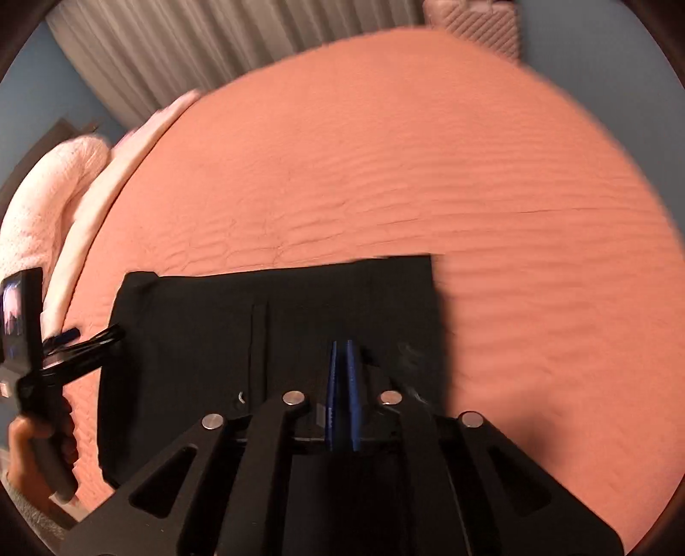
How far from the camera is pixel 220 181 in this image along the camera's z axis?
0.988 ft

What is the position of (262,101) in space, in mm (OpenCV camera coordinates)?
(-163, -363, 437)

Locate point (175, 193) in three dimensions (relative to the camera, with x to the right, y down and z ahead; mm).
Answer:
(-262, -133, 341)

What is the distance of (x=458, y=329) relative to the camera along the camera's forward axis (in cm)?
13.7

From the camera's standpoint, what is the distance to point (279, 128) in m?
0.33

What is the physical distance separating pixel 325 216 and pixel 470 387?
163 millimetres

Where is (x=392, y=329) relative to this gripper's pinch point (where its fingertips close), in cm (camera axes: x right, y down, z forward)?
(2.6, -0.8, 0.7)

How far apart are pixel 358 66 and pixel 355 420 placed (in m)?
0.57

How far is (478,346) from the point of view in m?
0.13

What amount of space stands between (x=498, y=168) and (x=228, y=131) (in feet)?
1.45

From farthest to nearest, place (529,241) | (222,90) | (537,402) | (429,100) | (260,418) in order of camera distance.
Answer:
(222,90)
(429,100)
(529,241)
(537,402)
(260,418)

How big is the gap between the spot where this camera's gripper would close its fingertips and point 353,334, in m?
0.01

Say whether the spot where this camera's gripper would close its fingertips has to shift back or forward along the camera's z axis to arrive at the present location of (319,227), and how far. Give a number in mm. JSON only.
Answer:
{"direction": "forward", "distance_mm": 76}

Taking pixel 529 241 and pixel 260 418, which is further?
pixel 529 241

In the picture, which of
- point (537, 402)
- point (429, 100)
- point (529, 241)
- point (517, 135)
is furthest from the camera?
point (429, 100)

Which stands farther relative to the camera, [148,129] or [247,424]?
[148,129]

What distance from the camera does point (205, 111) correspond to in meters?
0.60

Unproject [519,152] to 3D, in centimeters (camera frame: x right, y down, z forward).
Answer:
(16.9, -11.7, 18.5)

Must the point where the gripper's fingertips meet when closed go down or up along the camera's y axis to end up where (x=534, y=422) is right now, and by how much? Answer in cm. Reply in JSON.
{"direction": "down", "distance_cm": 4.3}

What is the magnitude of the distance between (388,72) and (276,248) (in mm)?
385

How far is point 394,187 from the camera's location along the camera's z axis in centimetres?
20.3

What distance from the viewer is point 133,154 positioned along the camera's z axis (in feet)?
1.92

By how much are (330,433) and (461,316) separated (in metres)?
0.11

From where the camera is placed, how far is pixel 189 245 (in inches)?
10.02

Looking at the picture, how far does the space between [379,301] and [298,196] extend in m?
0.14

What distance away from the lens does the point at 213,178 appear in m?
0.31

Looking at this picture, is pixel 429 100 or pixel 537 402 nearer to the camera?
pixel 537 402
